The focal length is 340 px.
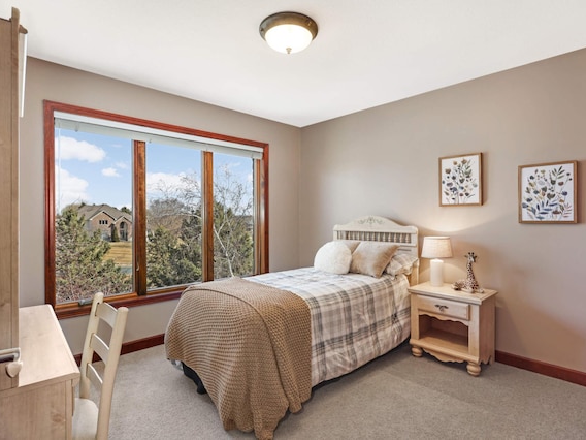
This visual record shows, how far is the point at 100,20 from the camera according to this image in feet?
7.15

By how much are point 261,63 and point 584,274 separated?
120 inches

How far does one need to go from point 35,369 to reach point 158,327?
2356 millimetres

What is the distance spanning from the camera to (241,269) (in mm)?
4262

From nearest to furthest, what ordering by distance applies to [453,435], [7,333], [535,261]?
[7,333], [453,435], [535,261]

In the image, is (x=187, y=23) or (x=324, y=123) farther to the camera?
(x=324, y=123)

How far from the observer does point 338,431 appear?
2.04 meters

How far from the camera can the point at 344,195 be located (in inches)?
169

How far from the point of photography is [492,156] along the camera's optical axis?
305 cm

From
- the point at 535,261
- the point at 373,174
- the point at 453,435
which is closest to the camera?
the point at 453,435

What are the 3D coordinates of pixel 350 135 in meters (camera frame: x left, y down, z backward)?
(-0.72, -1.05, -4.20)

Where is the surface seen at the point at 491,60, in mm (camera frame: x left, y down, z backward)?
(-1624, -1303, -2749)

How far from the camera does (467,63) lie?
2804 mm

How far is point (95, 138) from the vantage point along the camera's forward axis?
312 centimetres

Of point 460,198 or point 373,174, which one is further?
point 373,174

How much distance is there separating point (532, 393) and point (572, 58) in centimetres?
258

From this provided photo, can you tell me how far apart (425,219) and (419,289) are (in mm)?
801

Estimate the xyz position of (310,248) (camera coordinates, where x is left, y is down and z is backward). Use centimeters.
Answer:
(-24, 39, -468)

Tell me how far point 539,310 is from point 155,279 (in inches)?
140

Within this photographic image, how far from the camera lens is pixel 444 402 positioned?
2353 mm

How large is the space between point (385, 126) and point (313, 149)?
44.3 inches

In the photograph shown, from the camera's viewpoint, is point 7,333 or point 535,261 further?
point 535,261

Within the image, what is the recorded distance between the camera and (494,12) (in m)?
2.10
